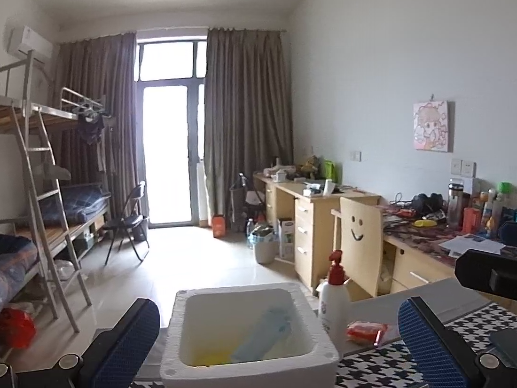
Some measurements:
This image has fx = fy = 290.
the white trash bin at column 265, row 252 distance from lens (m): 2.703
